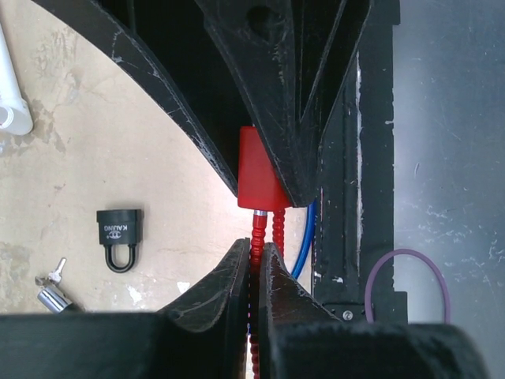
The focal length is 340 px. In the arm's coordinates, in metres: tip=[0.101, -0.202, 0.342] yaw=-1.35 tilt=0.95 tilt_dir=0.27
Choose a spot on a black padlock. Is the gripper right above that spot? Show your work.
Black padlock: at (119, 233)
Spot straight below the gripper: (282, 235)
Offset right in the picture ≈ -0.220 m
Offset up in the picture ≈ 0.001 m
Picture right, in the arm's axes = (cos(yaw), sin(yaw)) = (cos(-1.35), sin(-1.35)) = (0.219, -0.976)
Picture up, in the arm's axes = (-sin(yaw), cos(yaw)) = (0.976, 0.219)
Move = offset right × picture right + offset up × picture up = -0.220 × (0.219, -0.976) + 0.001 × (0.976, 0.219) = (-0.047, 0.215) m
Target = tip + move = (0.101, -0.202) + (-0.047, 0.215) = (0.054, 0.013) m
Distance to move = √((-0.047)² + 0.215²) = 0.220 m
Lined up (within 0.02 m)? 0.220 ≥ 0.02, so no
